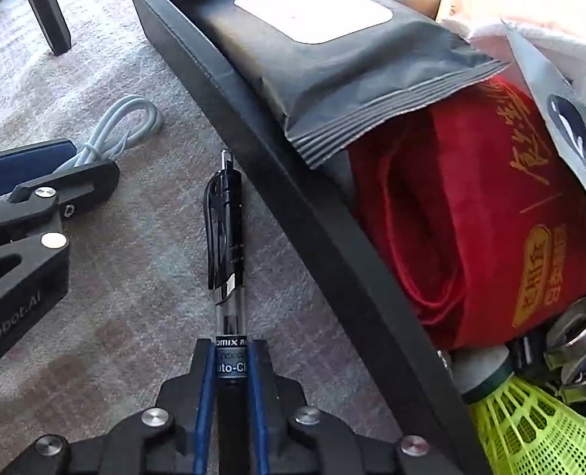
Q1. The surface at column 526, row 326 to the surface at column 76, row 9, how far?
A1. around 0.318 m

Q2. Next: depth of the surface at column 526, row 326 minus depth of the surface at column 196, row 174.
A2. around -0.046 m

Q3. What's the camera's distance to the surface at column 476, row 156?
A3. around 0.087 m

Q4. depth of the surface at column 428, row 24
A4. around 0.097 m

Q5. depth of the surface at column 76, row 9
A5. around 0.180 m

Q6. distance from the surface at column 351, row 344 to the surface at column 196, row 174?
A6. around 0.094 m

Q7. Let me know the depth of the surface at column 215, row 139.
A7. around 0.150 m

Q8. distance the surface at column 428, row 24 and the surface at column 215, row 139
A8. around 0.102 m

